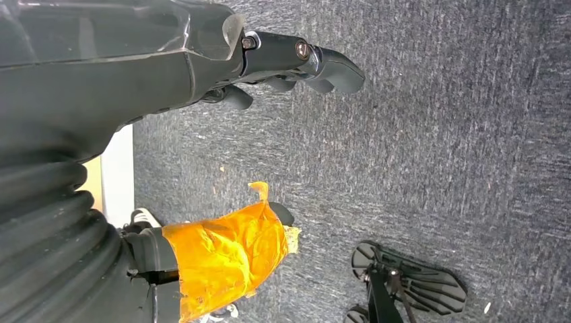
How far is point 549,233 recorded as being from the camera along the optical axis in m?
0.49

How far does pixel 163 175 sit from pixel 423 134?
3.082 ft

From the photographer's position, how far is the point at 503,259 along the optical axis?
533mm

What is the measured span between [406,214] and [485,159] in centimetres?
18.5

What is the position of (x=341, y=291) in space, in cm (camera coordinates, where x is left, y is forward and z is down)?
(-14.4, 74.5, 32.7)

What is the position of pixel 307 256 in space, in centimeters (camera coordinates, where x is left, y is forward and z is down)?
(-5.9, 79.0, 25.2)

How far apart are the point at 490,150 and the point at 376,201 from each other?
240 millimetres

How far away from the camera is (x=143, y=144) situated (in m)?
1.19

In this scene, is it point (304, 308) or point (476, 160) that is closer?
point (476, 160)

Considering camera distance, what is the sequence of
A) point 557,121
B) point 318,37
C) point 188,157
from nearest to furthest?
point 557,121 → point 318,37 → point 188,157

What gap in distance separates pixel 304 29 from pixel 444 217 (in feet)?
1.72

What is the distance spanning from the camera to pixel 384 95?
24.22 inches

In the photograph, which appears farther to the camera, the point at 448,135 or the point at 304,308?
the point at 304,308

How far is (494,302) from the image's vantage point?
0.55 metres

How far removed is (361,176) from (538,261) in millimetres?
345

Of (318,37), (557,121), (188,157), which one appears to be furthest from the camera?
(188,157)

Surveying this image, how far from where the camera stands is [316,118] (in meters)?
0.71

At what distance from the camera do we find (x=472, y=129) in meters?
0.53

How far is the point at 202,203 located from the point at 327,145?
53.1 centimetres

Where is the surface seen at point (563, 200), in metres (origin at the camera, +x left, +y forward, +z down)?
(-0.457, 0.474, 0.060)

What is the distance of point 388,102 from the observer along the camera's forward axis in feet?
2.01

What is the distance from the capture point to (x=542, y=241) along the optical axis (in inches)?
19.57

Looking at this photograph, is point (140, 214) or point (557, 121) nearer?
point (557, 121)
